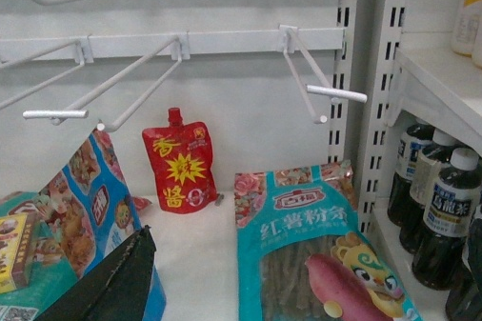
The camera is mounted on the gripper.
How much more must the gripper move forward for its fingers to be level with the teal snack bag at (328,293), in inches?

8.1 inches

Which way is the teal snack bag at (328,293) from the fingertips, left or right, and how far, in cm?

right: 5.2 centimeters

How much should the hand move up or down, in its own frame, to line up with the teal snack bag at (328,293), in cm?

down: 26.7 centimeters

